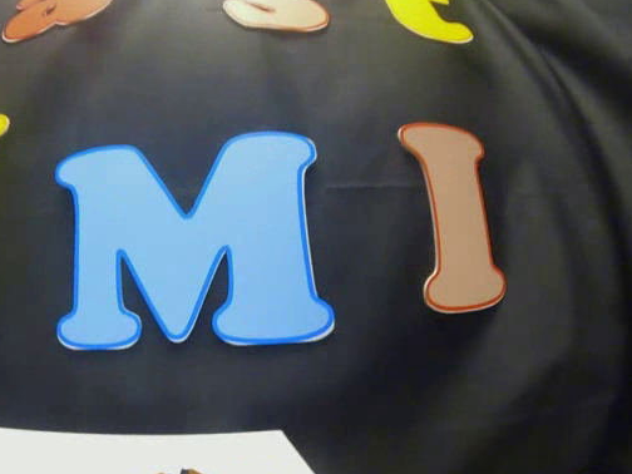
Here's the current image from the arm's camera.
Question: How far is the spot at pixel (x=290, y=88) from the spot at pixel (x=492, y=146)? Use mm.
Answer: Around 326 millimetres.

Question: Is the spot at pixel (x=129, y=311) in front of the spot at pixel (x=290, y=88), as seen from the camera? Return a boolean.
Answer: True

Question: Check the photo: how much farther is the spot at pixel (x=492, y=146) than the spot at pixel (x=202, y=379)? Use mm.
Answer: Looks like 181 millimetres.

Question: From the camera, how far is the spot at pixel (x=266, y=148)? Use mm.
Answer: Roughly 521 millimetres.

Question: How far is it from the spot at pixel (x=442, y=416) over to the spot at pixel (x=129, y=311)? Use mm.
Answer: Estimated: 435 millimetres.

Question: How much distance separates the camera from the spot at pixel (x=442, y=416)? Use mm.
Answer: Approximately 488 millimetres.

